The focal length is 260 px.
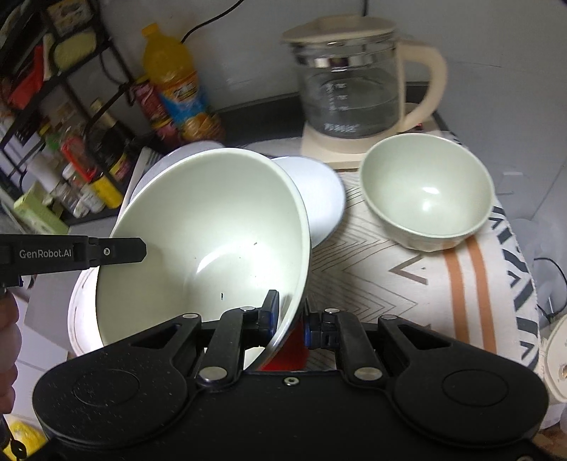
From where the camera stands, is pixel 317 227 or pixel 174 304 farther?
pixel 317 227

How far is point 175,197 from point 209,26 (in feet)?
1.27

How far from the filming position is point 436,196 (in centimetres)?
29.5

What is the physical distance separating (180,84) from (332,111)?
26.2cm

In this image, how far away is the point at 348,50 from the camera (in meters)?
0.23

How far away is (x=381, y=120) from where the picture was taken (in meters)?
0.31

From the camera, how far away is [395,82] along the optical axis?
275 millimetres

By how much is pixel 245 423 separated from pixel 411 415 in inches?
1.29

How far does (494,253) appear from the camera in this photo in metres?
0.24

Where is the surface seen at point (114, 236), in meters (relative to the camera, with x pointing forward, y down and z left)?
(0.147, 0.002, 0.118)

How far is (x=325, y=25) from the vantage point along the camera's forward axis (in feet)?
0.81

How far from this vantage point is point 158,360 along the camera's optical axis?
5.6 centimetres

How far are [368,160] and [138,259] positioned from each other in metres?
0.24

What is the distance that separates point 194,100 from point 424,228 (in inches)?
16.15

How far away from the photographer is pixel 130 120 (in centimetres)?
46.6

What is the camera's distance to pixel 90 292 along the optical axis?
0.34 metres

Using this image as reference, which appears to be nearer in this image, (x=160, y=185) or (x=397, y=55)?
(x=160, y=185)

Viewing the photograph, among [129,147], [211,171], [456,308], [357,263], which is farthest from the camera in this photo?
[129,147]

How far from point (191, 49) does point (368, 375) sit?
1.759 feet

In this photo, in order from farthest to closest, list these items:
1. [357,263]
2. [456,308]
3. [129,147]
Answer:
[129,147]
[357,263]
[456,308]

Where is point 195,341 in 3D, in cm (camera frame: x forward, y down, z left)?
(7.8, 3.5, 3.1)

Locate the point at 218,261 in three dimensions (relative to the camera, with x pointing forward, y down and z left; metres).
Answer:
(0.188, 0.020, 0.054)

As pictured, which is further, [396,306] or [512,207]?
[512,207]
